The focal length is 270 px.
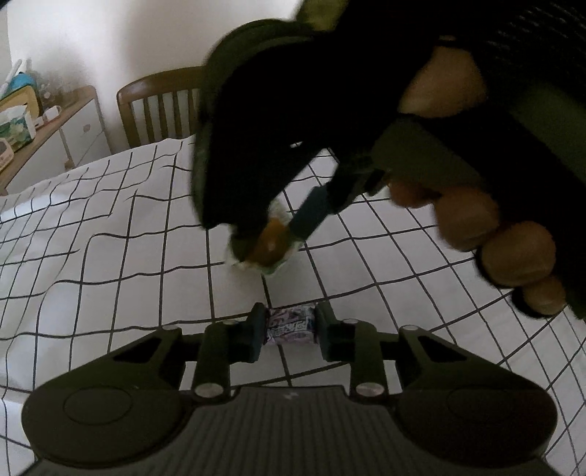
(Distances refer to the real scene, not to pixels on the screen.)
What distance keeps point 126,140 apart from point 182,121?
236 mm

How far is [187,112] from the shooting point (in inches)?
32.97

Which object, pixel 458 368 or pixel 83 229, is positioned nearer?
pixel 458 368

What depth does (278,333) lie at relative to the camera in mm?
133

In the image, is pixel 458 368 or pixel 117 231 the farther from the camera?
pixel 117 231

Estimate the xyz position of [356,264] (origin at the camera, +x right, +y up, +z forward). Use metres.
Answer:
(0.052, -0.015, 0.213)

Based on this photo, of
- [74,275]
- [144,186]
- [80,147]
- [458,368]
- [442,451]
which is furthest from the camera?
[80,147]

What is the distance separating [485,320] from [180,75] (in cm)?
97.6

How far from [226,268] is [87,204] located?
21.1cm

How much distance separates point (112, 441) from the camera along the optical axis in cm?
3.5

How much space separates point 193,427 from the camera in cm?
4.5

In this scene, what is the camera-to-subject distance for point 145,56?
0.666m

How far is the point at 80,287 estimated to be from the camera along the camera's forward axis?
0.180 meters

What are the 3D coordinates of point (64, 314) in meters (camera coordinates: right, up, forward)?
(-0.183, -0.056, 0.161)

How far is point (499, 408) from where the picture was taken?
0.041m

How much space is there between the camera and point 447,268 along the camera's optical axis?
0.210m

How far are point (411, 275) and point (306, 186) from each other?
0.462 ft

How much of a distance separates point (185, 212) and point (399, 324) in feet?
0.689

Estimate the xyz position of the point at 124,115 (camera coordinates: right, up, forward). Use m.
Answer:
(-0.579, 0.454, 0.750)

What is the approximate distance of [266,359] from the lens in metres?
0.157

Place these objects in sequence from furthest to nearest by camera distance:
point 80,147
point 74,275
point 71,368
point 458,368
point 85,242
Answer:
1. point 80,147
2. point 85,242
3. point 74,275
4. point 71,368
5. point 458,368

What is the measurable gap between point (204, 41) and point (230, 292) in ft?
2.990
